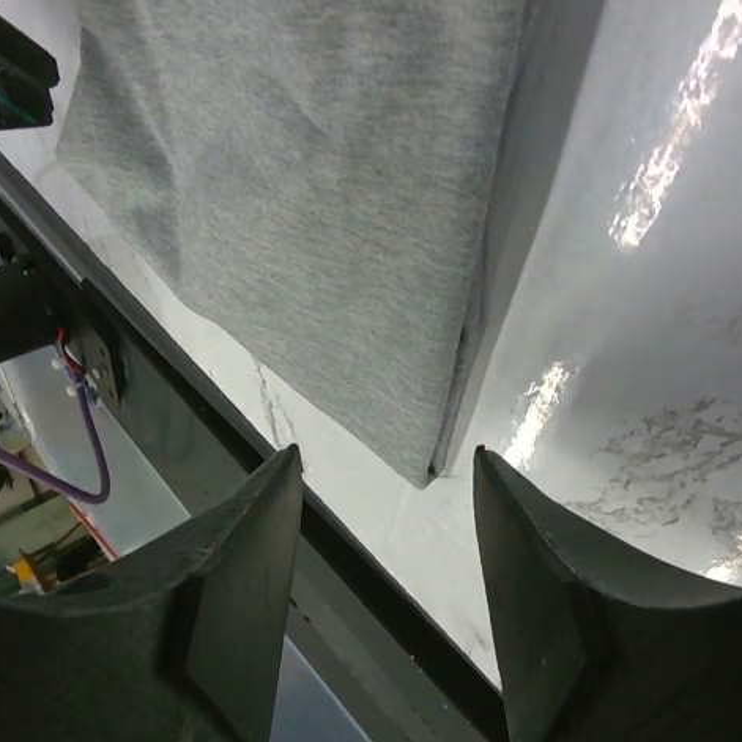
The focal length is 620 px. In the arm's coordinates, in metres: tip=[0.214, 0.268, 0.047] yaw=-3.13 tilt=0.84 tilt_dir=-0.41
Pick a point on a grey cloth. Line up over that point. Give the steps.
Grey cloth: at (293, 153)
Where the gripper would land: (482, 404)
Error right in the picture ≈ -0.041 m
Error up in the picture ≈ 0.064 m
Picture right, in the arm's axes = (cos(yaw), sin(yaw)) = (cos(-3.13), sin(-3.13)) = (-1.000, -0.012)
Picture up, in the arm's axes = (-sin(yaw), cos(yaw)) = (0.012, -1.000)
Move = error right × picture right + error up × picture up = -0.041 × (-1.000, -0.012) + 0.064 × (0.012, -1.000) = (0.042, -0.064) m
Target = tip + move = (0.214, 0.268) + (0.042, -0.064) = (0.256, 0.204) m
Length of the move = √(0.042² + (-0.064)²) = 0.077 m
Already lined up (within 0.02 m)? 0.077 ≥ 0.02, so no
